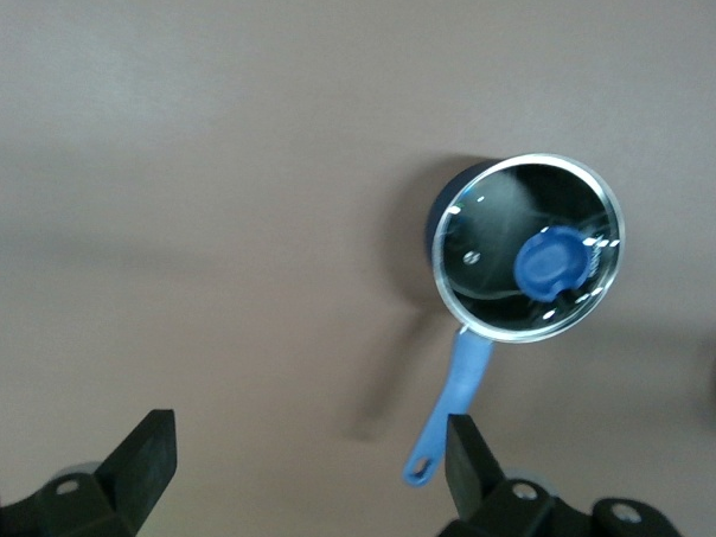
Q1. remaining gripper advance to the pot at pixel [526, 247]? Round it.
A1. Estimated 21 cm.

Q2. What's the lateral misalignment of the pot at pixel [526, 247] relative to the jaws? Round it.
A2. 16 cm right to line up with the pot at pixel [526, 247].

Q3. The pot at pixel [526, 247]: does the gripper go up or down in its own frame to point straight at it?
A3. To aim directly at the pot at pixel [526, 247], the end effector must shift, in its own frame, up.

